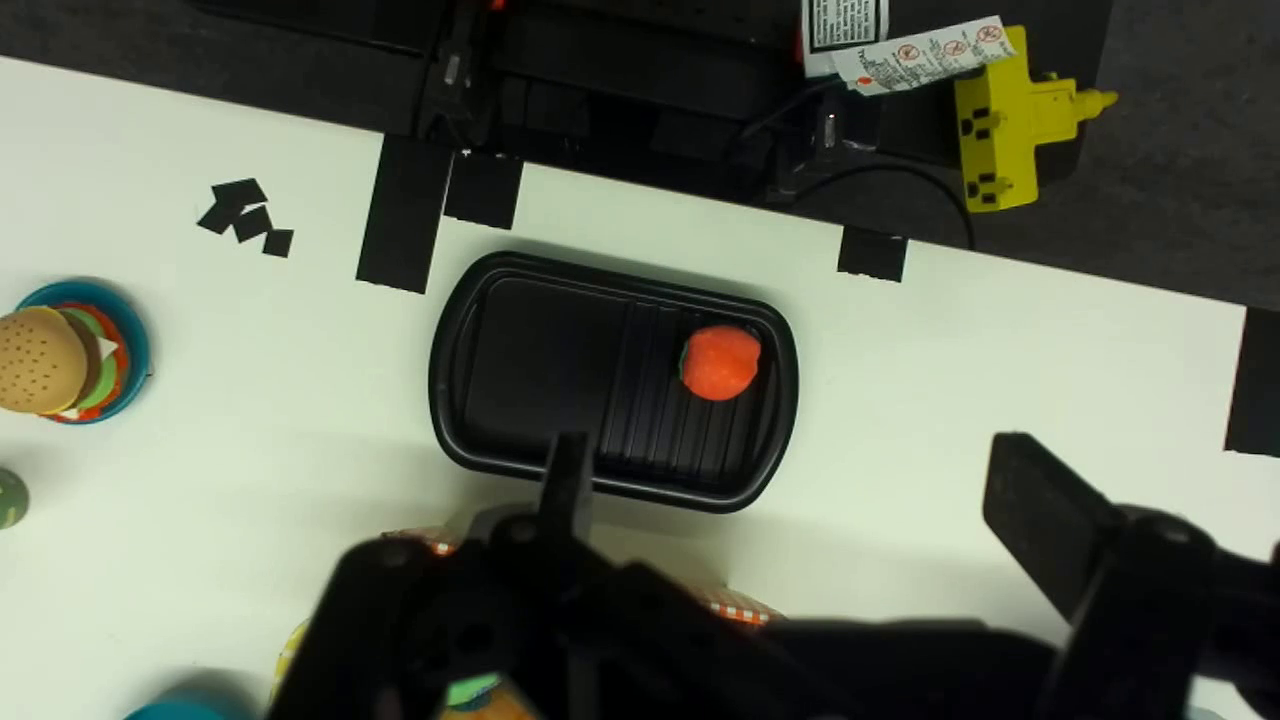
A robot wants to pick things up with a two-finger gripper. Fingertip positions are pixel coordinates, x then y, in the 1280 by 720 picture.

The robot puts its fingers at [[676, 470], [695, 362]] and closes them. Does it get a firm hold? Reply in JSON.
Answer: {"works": false, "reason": "finger_hits_object"}

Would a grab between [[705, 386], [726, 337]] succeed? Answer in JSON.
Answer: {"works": false, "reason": "too_narrow"}

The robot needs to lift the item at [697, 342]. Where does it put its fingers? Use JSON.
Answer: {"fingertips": [[695, 409], [736, 314]]}

